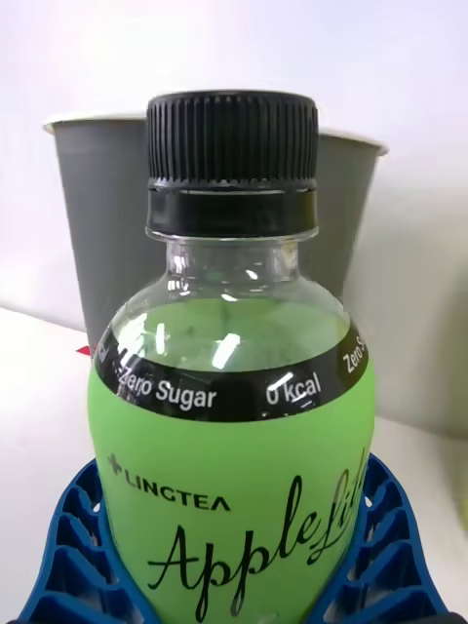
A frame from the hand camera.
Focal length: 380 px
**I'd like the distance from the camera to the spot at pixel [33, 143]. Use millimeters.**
440 mm

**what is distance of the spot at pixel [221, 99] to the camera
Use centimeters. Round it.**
7 cm

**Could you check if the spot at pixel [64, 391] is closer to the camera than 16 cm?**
no

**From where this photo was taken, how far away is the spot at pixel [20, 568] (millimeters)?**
207 mm

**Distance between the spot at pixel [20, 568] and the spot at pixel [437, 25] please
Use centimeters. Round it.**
43 cm

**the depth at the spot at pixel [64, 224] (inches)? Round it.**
18 in

